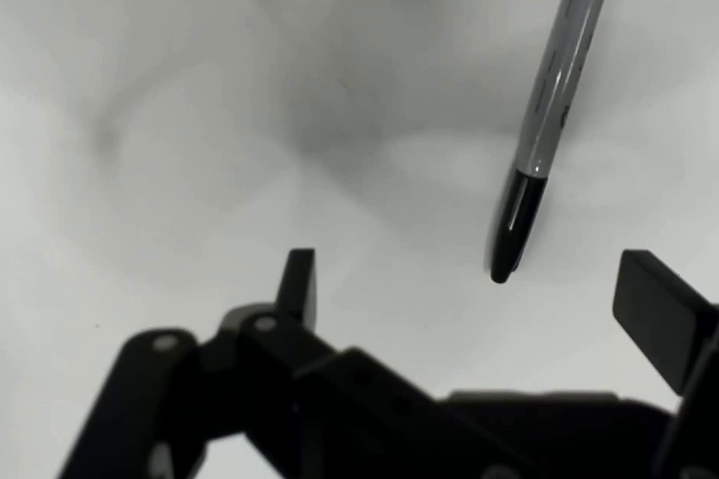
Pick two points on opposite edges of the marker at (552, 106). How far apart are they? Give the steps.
Physical size ≈ 1.6 cm
Edge pixels: (529, 99), (568, 112)
Apparent size = √((568 − 529)² + (112 − 99)²) = 41 px
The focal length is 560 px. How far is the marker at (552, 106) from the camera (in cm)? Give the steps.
Distance from the camera = focal length × physical size / apparent size = 560 × 1.6 / 41 = 21.9 cm
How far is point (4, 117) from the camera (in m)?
0.228
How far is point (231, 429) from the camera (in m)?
0.116
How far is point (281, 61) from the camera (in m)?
0.216
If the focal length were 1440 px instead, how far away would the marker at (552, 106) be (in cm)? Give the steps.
Distance from the camera = focal length × physical size / apparent size = 1440 × 1.6 / 41 = 56.2 cm
